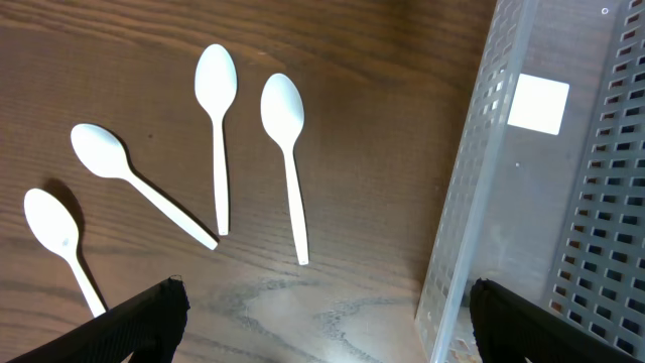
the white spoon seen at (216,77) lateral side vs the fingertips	left
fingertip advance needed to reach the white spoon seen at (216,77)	8.9 inches
